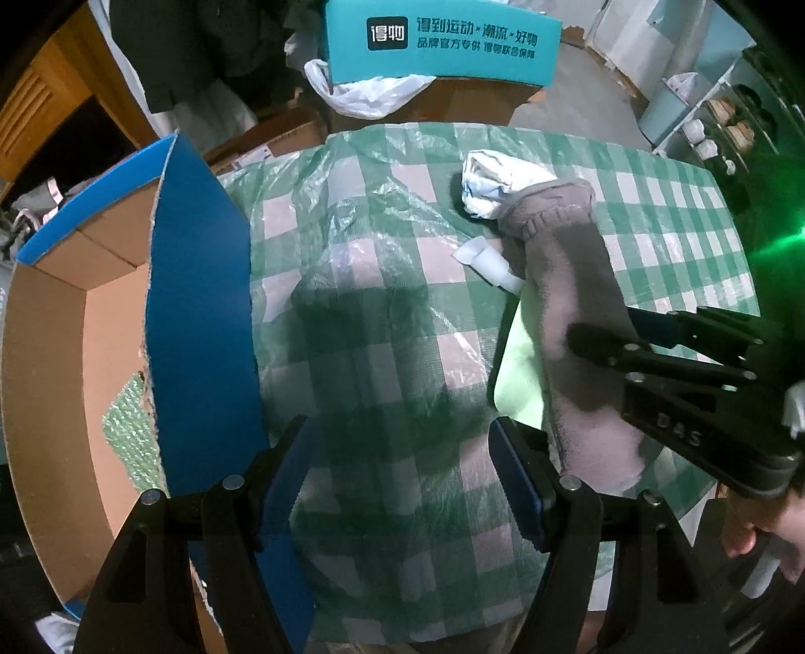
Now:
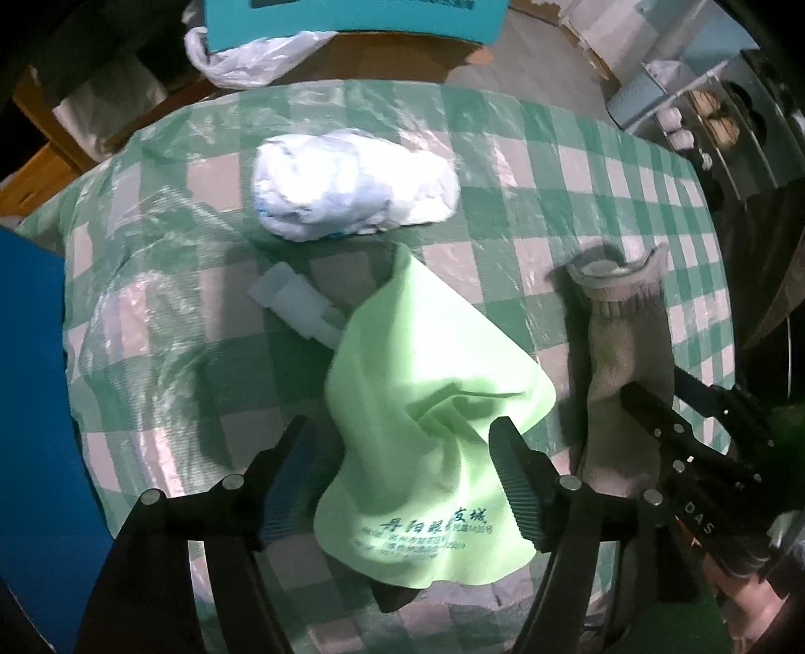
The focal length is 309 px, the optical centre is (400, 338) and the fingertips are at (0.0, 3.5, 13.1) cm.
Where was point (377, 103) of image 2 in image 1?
[508, 142]
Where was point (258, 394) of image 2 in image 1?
[462, 322]
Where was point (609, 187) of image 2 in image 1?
[650, 198]
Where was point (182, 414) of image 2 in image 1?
[409, 333]
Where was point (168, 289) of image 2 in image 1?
[394, 246]
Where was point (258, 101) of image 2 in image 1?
[432, 131]
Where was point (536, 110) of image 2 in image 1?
[598, 147]
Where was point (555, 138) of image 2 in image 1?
[613, 166]
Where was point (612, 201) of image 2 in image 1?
[653, 208]
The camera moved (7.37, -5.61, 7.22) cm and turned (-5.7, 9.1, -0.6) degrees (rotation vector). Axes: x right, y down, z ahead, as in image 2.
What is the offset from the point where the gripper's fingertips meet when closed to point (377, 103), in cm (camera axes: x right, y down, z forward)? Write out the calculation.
Same point in image 1: (508, 142)
Lens distortion: too large to triangulate
Depth by eye ≈ 13.6 cm
Right of the camera ≈ -1.3 cm
Down from the camera ≈ -13.2 cm
From the fingertips = (right, down, depth) - fingertips = (-1.3, -13.2, 13.6) - (0.0, 3.5, 13.1) = (-1.3, -16.7, 0.5) cm
Between the fingers? no
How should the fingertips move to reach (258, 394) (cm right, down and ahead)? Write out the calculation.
Same point in image 1: (462, 322)
Lens distortion: too large to triangulate
Depth by eye ≈ 12.7 cm
Right of the camera ≈ -6.4 cm
Down from the camera ≈ 2.5 cm
From the fingertips = (right, down, depth) - fingertips = (-6.4, 2.5, 12.7) - (0.0, 3.5, 13.1) = (-6.4, -1.0, -0.4) cm
Between the fingers? no
